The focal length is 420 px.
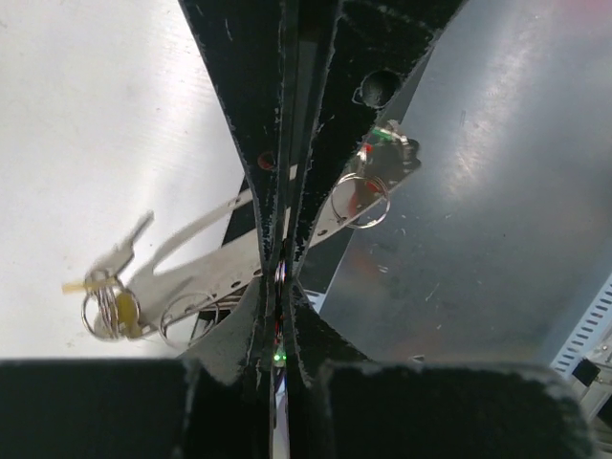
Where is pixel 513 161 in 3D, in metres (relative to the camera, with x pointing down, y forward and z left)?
(-0.071, 0.444, -0.217)

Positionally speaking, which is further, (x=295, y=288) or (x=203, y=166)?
(x=203, y=166)

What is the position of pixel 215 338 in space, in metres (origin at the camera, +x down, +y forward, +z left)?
(0.023, 0.087, 0.019)

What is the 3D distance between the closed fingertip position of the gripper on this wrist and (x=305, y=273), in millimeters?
300

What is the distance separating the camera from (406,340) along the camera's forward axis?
0.51 meters

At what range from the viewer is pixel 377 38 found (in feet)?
0.24

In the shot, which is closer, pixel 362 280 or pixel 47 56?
pixel 47 56

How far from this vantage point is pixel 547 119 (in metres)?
0.43

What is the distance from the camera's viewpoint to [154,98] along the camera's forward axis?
1.185 ft

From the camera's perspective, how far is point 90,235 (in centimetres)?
39.5

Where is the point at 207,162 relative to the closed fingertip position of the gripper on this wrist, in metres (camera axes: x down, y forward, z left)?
(-0.083, 0.240, 0.084)

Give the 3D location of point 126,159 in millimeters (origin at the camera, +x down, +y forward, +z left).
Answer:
(-65, 375, 166)

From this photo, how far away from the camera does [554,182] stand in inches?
18.17

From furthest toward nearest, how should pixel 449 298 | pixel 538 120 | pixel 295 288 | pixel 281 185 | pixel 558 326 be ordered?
pixel 558 326
pixel 449 298
pixel 538 120
pixel 295 288
pixel 281 185

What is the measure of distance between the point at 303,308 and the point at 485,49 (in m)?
0.39

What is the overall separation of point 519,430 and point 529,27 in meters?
0.46

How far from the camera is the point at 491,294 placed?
0.50 metres

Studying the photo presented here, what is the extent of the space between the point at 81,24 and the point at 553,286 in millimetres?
568

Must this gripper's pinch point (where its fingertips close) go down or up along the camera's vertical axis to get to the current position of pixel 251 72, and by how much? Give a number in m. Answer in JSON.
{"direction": "up", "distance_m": 0.051}

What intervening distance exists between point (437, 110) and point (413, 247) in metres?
0.14

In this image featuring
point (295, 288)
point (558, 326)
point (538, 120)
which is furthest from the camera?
point (558, 326)

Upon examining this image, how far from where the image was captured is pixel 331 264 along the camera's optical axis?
44.9 centimetres

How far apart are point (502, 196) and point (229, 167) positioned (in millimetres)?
292

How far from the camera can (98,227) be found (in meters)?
0.39

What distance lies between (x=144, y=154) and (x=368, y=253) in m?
0.25

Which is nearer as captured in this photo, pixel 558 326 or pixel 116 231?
pixel 116 231

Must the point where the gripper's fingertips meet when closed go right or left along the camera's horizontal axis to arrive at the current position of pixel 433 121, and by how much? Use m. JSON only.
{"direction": "right", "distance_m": 0.133}
